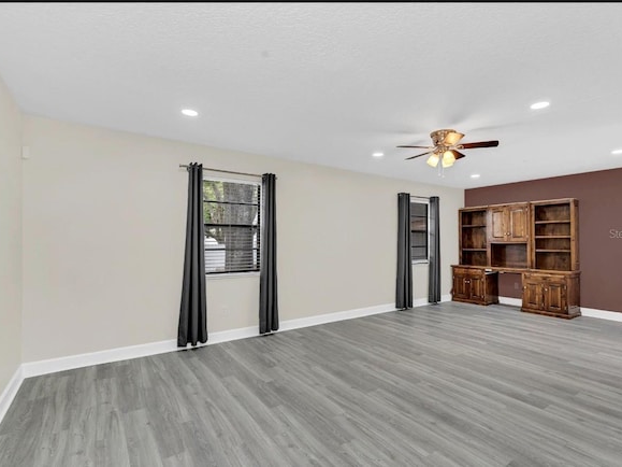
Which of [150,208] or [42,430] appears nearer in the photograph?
[42,430]

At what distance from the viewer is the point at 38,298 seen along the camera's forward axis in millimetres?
3516

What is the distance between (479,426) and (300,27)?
3.08 metres

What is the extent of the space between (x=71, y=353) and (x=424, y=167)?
18.5 ft

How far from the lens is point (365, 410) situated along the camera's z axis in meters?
2.75

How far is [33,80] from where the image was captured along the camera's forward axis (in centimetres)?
276

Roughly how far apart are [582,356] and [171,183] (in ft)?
18.3

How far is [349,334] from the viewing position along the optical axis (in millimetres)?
5044

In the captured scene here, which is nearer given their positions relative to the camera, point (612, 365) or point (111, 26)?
point (111, 26)

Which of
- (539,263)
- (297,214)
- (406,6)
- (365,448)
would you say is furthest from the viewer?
(539,263)

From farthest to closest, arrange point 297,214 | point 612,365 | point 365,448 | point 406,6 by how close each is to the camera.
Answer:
point 297,214 > point 612,365 > point 365,448 > point 406,6

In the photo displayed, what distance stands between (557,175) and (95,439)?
8.14 metres

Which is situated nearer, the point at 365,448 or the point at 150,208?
the point at 365,448

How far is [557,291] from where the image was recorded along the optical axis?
603 centimetres

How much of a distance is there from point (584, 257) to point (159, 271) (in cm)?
740

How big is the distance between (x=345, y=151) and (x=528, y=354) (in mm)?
3564

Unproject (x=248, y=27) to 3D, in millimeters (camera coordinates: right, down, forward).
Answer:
(-379, -1257, 2027)

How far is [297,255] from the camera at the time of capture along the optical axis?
214 inches

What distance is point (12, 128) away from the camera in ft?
10.1

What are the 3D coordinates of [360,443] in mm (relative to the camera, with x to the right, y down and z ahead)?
(347, 1466, 2300)

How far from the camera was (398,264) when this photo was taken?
265 inches

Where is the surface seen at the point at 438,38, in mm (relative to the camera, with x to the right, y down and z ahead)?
(817, -1242, 2090)

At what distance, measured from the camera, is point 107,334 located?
12.7 ft
